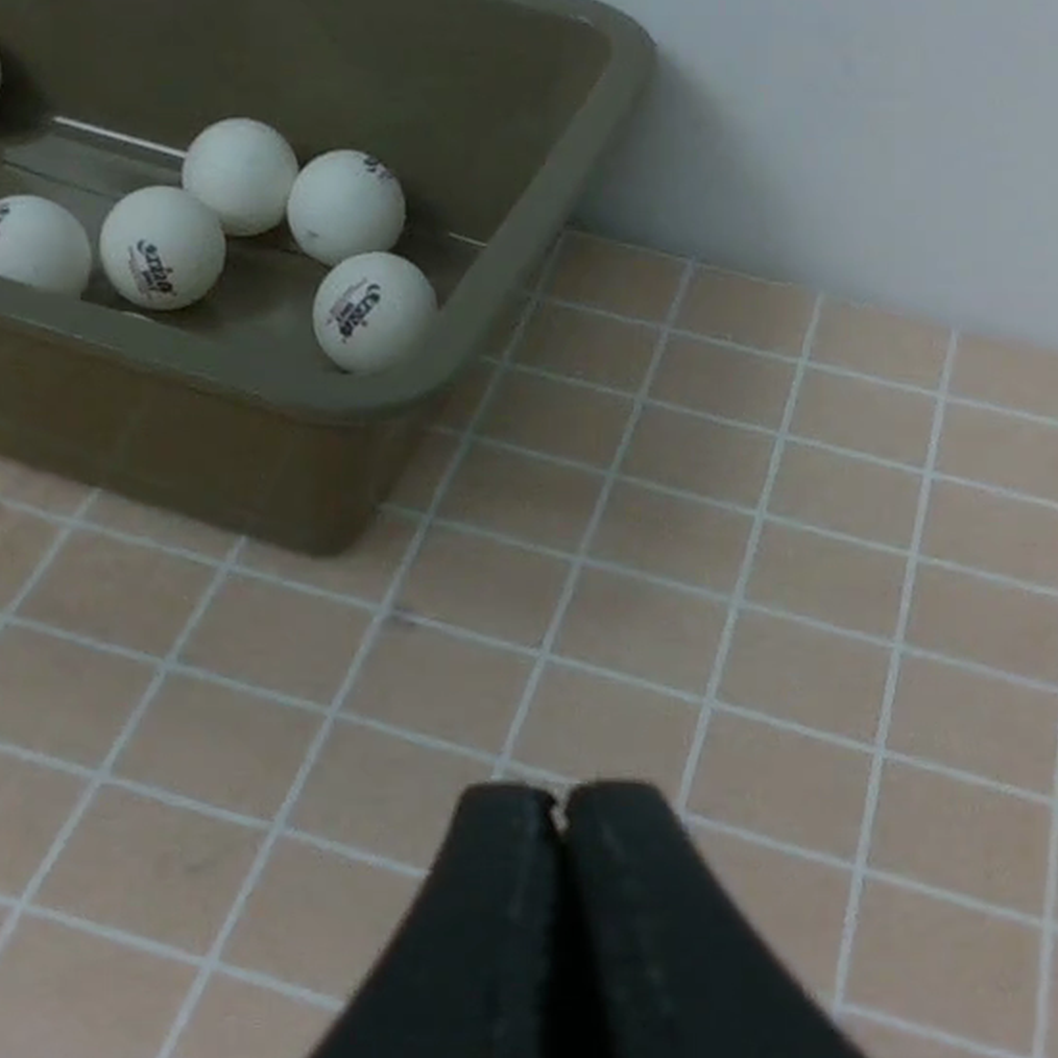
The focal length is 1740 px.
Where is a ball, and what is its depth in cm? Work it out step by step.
Location: (162, 240)
Endpoints: (98, 248), (223, 248)
Apparent span = 223 - 98 = 125 px
Real span: about 3.9 cm
Distance = focal length * real span / apparent span = 1740 * 3.9 / 125 = 54.3 cm
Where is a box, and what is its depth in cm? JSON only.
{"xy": [179, 10], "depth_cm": 61.5}
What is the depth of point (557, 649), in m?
0.489
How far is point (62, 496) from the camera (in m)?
0.515
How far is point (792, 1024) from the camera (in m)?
0.084
